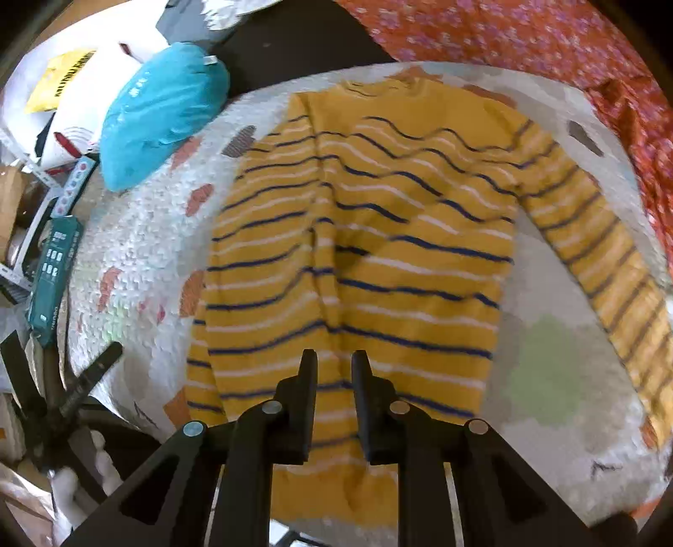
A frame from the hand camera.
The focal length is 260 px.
Find the depth of the quilted heart-print mat located at (x=139, y=236). I need it in metres. Format: JSON

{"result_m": 0.368}

Identify the one closer to the camera: the surface at (x=360, y=127) or the surface at (x=130, y=281). Format: JSON

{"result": "surface at (x=360, y=127)"}

Depth check: which is nearer the camera, the surface at (x=329, y=258) or the surface at (x=202, y=262)? Format: JSON

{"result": "surface at (x=329, y=258)"}

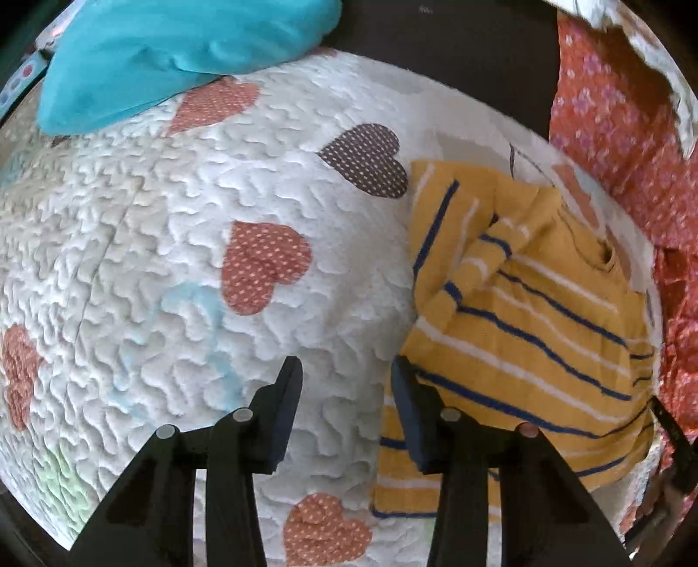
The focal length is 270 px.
Find the depth of the surface at (x=485, y=349). I need it in metres. Format: JSON

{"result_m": 0.124}

Identify the one closer to the camera: the yellow shirt located at (x=524, y=314) or the quilted bedspread located at (x=196, y=196). Format: JSON

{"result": "yellow shirt"}

Depth check: which is nearer the camera, the surface at (x=141, y=247) or the surface at (x=530, y=377)? Format: JSON

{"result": "surface at (x=530, y=377)"}

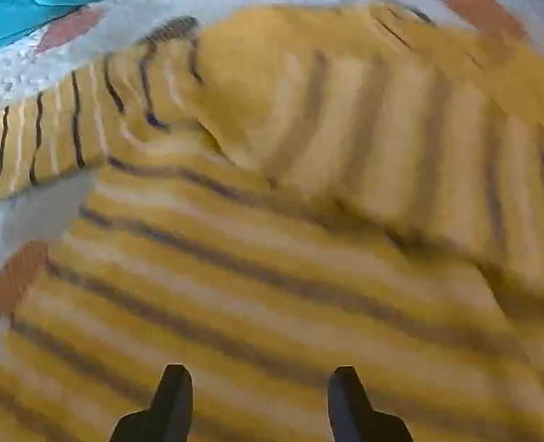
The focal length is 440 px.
Find the depth of the surface at (x=102, y=143). I need it in metres. Format: JSON

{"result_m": 0.303}

Identify the one closer to the camera: the surface at (x=358, y=144) or the surface at (x=176, y=398). Format: JSON

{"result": "surface at (x=176, y=398)"}

Depth check: which is nearer the camera, the surface at (x=133, y=168) or the surface at (x=47, y=388)? Format: JSON

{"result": "surface at (x=47, y=388)"}

